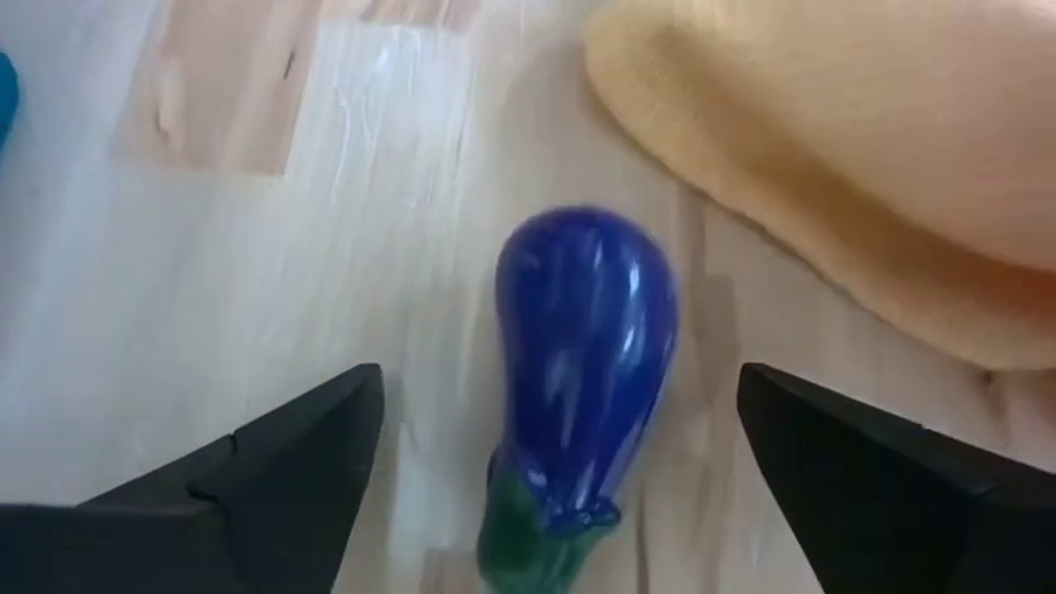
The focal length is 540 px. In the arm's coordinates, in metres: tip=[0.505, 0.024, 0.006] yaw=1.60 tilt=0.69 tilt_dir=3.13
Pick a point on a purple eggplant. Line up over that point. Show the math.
Purple eggplant: pixel (581, 367)
Spot straight below the gripper: (577, 386)
Error right in the picture ≈ -0.002 m
Error up in the picture ≈ 0.001 m
Picture right, in the arm's axes = (cos(yaw), sin(yaw)) = (cos(1.60), sin(1.60)) = (-0.029, 1.000)
Picture up, in the arm's axes = (-sin(yaw), cos(yaw)) = (-1.000, -0.029)
Move = error right × picture right + error up × picture up = -0.002 × (-0.029, 1.000) + 0.001 × (-1.000, -0.029) = (-0.001, -0.002) m
New position = tip + move = (0.505, 0.024) + (-0.001, -0.002) = (0.504, 0.022) m
Distance to move = √((-0.001)² + (-0.002)²) = 0.002 m
Already lined up (within 0.02 m)? 0.002 < 0.02, so yes
